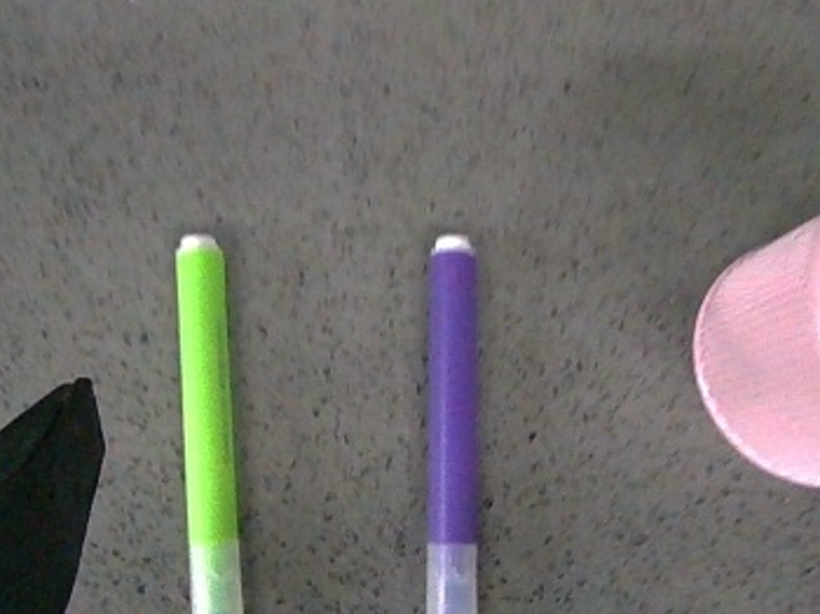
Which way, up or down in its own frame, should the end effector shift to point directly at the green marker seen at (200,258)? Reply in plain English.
It's down in the gripper's frame.
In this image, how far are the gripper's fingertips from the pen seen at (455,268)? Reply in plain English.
roughly 20.2 cm
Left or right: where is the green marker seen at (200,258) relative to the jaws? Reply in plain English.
Left, judging by the image.
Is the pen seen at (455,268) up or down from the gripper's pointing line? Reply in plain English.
The gripper should go down.
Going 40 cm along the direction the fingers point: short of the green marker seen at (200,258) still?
No.
